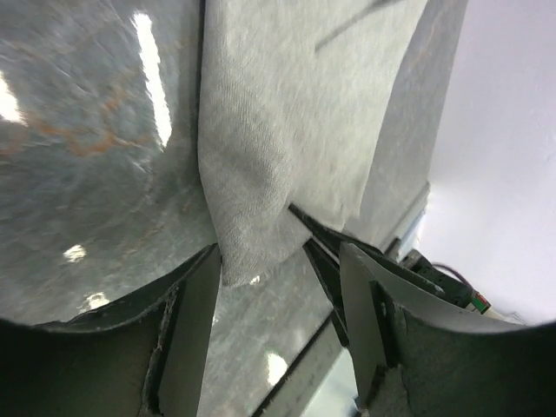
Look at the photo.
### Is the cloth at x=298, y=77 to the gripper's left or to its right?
The answer is right.

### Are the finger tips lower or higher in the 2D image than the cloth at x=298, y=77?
The finger tips are lower in the 2D image.

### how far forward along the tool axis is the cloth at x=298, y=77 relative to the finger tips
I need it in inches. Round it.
Roughly 5 in.

